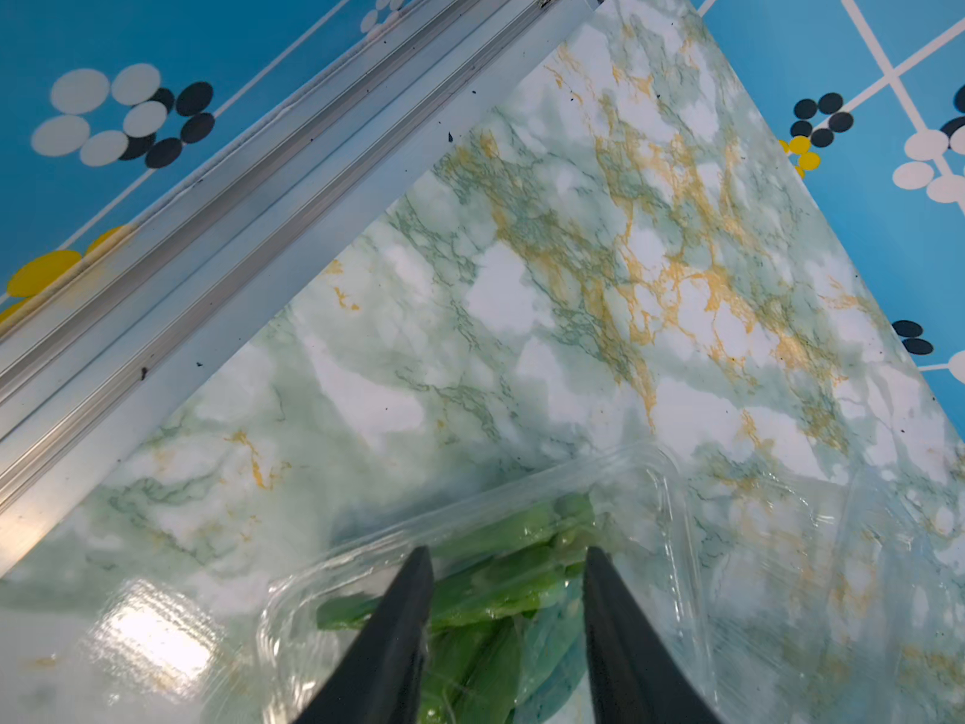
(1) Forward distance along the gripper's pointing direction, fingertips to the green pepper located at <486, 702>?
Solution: Estimated 30 mm.
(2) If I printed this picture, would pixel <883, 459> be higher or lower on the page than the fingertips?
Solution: Pixel <883, 459> is higher in the picture.
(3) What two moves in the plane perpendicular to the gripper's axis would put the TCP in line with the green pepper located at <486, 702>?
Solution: It's 6 mm to the left and 127 mm down in the gripper's frame.
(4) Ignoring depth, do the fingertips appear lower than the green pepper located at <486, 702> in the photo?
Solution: No.
